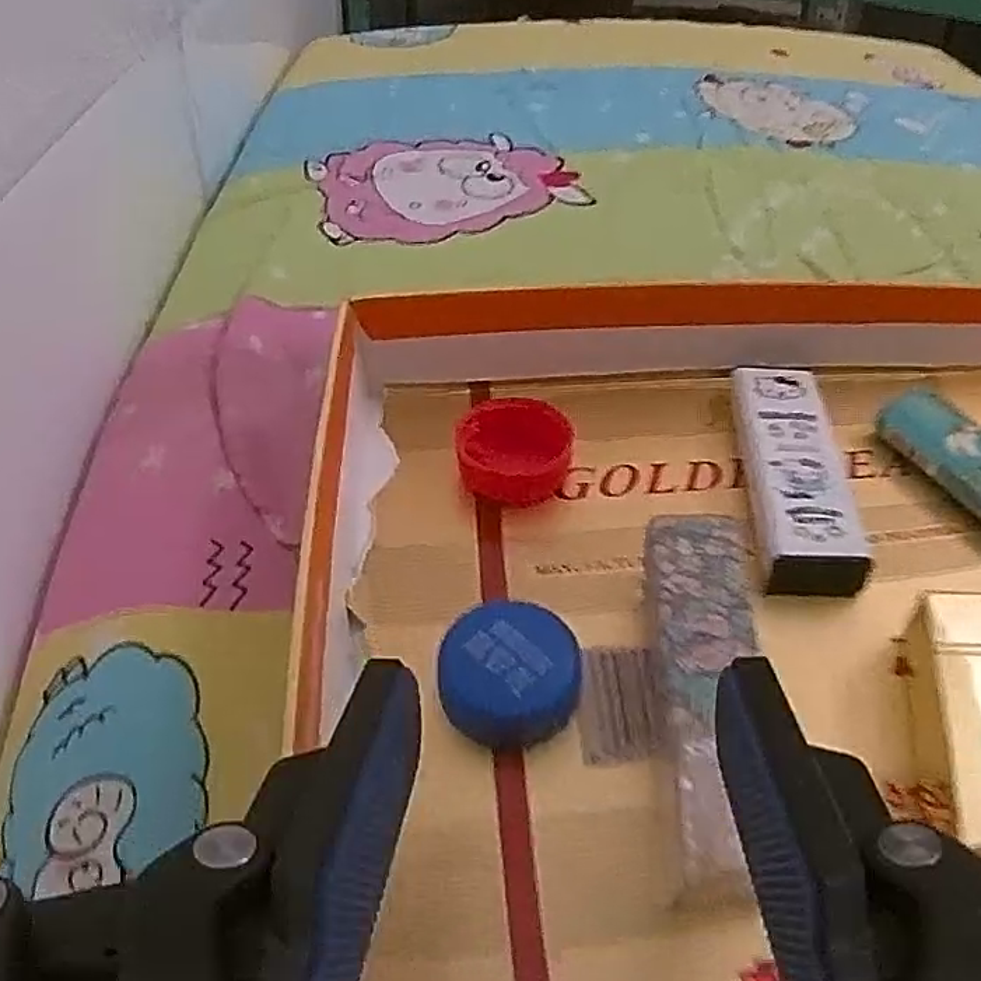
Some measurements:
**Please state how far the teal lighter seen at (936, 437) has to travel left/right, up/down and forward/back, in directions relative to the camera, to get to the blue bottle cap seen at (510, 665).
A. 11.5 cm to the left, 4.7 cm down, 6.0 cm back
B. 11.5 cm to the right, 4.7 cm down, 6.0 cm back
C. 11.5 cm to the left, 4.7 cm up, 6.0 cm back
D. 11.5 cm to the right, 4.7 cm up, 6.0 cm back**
A

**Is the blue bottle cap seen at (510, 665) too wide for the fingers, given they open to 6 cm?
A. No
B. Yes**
A

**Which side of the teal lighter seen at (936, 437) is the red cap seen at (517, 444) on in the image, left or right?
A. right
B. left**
B

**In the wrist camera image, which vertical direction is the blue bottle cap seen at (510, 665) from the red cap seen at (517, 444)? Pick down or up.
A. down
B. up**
A

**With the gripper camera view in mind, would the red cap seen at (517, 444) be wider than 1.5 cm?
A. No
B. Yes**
B

